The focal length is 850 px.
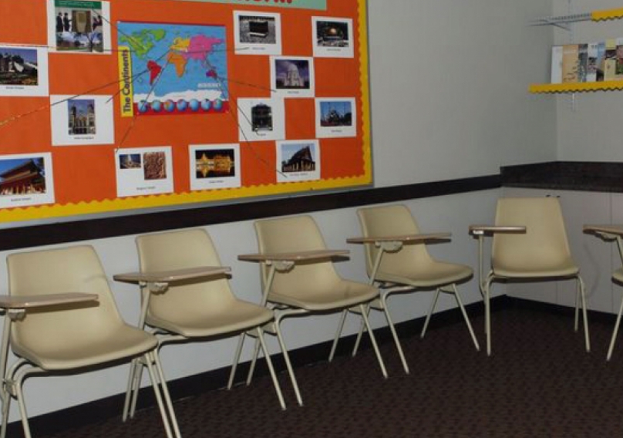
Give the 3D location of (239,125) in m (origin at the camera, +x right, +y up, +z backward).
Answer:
(-0.41, 0.54, -4.90)

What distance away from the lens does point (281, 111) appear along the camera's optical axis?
5.07 m

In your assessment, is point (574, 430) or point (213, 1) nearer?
point (574, 430)

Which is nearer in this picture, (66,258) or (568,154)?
(66,258)

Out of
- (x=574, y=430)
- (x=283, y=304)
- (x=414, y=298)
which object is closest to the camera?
(x=574, y=430)

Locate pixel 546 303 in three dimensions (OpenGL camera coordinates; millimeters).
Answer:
(1734, -624, -6228)

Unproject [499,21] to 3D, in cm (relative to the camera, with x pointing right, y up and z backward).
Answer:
(141, 148, -630)

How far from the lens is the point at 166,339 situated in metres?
4.27

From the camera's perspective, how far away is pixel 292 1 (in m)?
5.07

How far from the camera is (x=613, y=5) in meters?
6.27

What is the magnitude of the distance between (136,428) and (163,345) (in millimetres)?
424

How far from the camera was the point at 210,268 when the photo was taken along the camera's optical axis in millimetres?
4054

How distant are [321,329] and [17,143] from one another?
217 centimetres

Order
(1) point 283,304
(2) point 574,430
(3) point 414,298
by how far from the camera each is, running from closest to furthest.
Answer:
(2) point 574,430
(1) point 283,304
(3) point 414,298

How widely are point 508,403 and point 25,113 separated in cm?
279

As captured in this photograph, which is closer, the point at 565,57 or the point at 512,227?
the point at 512,227

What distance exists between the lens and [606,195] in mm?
5736

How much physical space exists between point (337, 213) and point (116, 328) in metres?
1.77

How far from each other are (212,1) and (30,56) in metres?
1.08

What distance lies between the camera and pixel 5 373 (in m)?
3.96

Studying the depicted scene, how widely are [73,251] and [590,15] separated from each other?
13.8 feet

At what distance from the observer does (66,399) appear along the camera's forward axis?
4322 millimetres

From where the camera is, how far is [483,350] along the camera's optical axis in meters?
5.36
